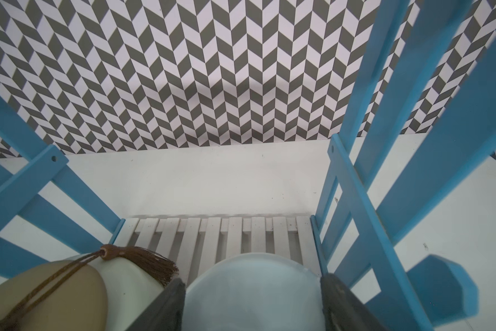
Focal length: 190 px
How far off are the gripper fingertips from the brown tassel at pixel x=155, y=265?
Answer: approx 10.7cm
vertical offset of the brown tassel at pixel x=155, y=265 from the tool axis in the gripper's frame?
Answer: 5.1cm down
